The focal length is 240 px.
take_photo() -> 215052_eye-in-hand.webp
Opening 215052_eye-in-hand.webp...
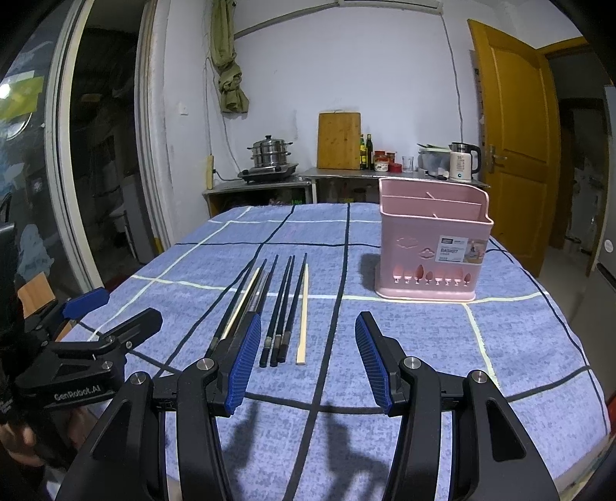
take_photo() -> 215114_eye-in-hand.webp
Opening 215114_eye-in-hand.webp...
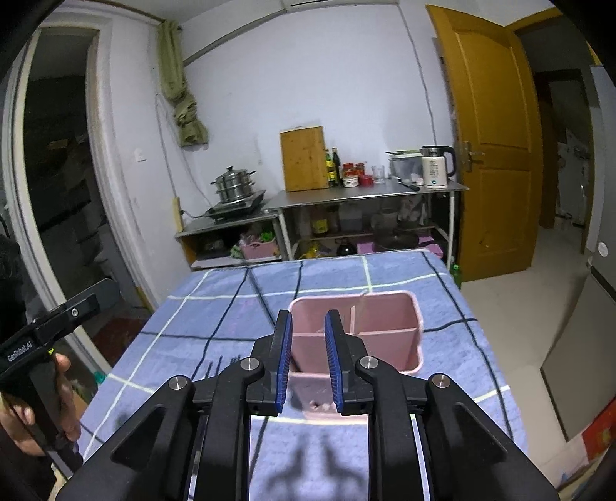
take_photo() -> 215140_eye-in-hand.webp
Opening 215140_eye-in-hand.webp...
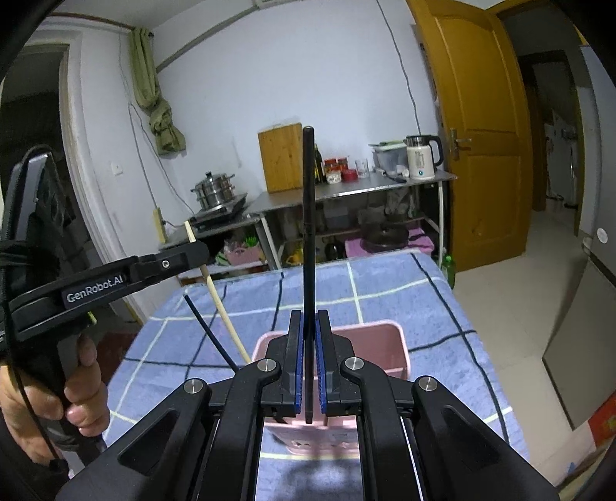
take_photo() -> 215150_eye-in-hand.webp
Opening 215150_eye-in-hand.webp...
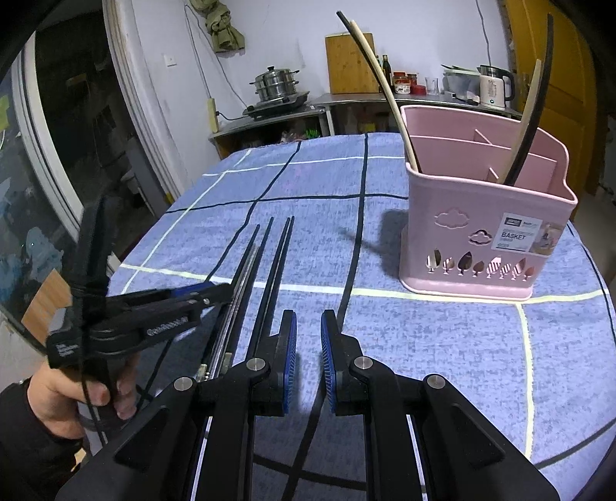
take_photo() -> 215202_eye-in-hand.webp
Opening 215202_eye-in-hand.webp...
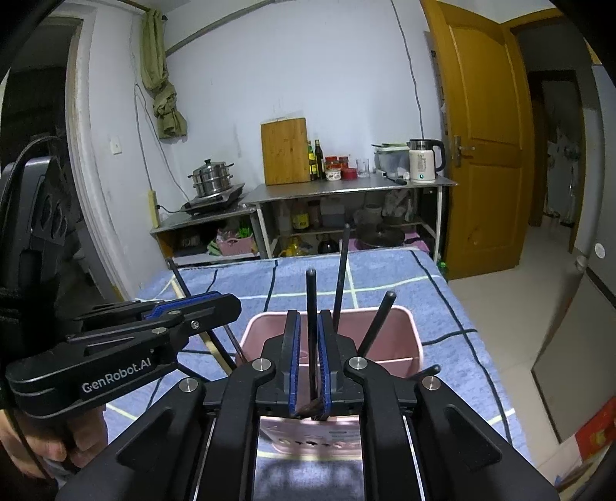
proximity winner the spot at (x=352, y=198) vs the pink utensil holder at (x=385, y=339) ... The pink utensil holder at (x=385, y=339)
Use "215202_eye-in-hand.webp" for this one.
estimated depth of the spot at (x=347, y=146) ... 1.440 metres
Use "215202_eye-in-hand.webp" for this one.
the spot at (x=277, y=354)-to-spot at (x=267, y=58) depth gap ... 1.077 metres
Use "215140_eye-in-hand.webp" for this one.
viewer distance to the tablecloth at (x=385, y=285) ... 0.482 metres
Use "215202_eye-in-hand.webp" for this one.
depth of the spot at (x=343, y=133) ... 1.402 metres
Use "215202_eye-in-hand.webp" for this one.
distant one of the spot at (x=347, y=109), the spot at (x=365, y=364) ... The spot at (x=347, y=109)
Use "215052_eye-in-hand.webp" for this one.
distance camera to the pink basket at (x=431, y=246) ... 0.250 metres
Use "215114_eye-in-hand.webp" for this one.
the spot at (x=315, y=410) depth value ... 0.263 metres
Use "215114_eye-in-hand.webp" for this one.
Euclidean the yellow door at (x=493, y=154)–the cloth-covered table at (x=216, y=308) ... 1.662 metres
